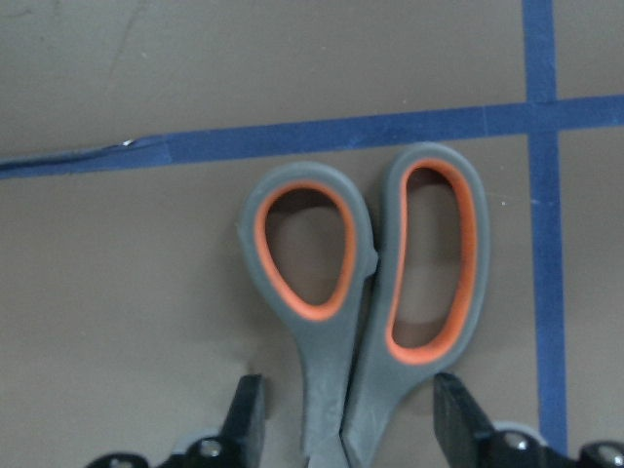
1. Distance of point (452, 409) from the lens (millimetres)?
133 mm from the camera.
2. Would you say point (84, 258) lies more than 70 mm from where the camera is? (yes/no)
Yes.
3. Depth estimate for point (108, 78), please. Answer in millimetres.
The camera is 143 mm from point (108, 78).
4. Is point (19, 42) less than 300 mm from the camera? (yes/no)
Yes.
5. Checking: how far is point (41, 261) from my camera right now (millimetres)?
147 mm.
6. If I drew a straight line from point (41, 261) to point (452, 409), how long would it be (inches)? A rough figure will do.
About 5 in, straight-line.
